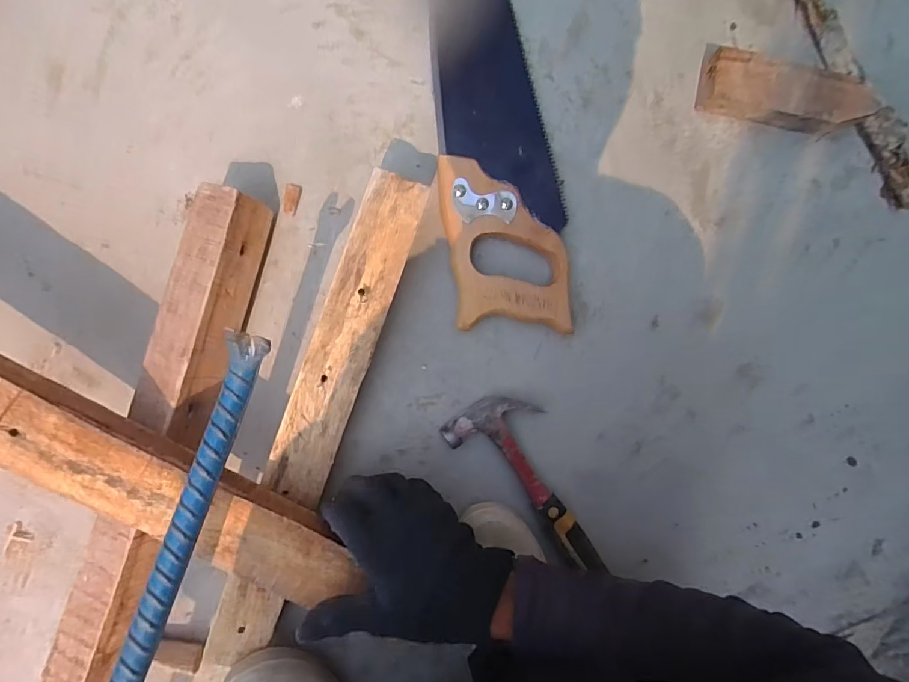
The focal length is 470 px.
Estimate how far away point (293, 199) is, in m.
0.455
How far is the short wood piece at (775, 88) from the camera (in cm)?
51.0
